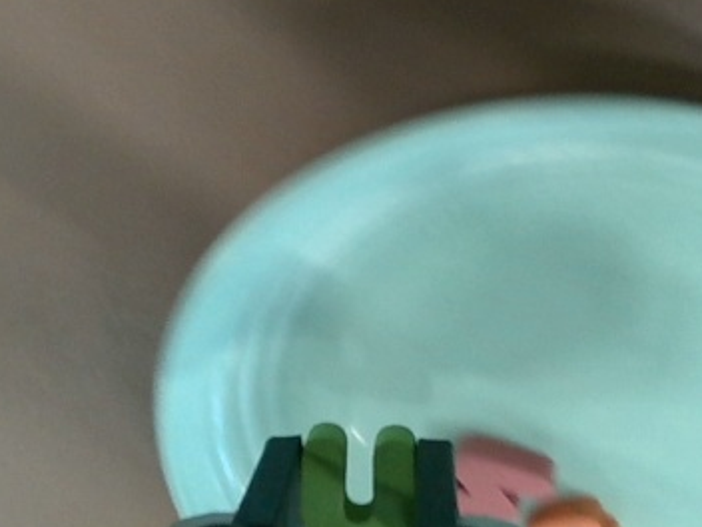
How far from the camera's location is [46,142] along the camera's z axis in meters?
0.19

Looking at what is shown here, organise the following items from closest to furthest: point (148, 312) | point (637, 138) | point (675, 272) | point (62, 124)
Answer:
point (637, 138) → point (675, 272) → point (62, 124) → point (148, 312)

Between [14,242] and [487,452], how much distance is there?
0.13 metres

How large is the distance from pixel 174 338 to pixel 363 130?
62 mm

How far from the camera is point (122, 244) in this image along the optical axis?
0.658 ft

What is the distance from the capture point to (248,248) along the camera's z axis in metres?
0.16

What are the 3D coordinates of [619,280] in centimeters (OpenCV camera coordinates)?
(5.9, 0.4, 16.5)

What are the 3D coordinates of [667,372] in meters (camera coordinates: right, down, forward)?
(0.073, 0.025, 0.175)

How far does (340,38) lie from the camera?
0.16 metres

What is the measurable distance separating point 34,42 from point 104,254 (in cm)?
5.5

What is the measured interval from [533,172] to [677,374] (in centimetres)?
6.2

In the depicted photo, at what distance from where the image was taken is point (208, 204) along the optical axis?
7.37 inches

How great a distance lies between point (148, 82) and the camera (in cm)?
17.4

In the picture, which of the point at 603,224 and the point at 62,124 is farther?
the point at 62,124

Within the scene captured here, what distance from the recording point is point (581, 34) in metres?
0.14

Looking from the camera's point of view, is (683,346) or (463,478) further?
(463,478)

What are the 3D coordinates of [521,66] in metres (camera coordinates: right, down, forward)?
(0.034, -0.039, 0.150)

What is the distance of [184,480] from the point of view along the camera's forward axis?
0.664 ft

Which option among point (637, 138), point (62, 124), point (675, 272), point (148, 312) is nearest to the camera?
point (637, 138)

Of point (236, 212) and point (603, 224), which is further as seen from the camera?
point (236, 212)

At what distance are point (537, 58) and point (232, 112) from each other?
68mm

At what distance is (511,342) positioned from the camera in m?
0.18
